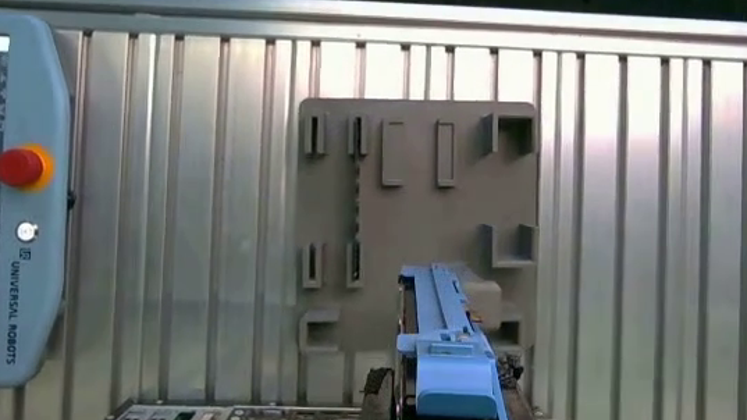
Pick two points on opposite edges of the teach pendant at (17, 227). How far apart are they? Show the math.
Actual size ≈ 29.0 cm
Endpoints: (17, 14), (17, 385)
Size in the image = 385 − 14 = 371 px
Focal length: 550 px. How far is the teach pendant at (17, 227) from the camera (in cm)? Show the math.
Distance from the camera = focal length × actual size ÷ size in the image = 550 × 29.0 ÷ 371 = 43.0 cm
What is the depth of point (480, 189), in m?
0.480
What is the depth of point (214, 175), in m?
0.475
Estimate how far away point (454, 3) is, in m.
1.309
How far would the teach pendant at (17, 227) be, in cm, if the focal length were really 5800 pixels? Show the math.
Distance from the camera = focal length × actual size ÷ size in the image = 5800 × 29.0 ÷ 371 = 453.4 cm
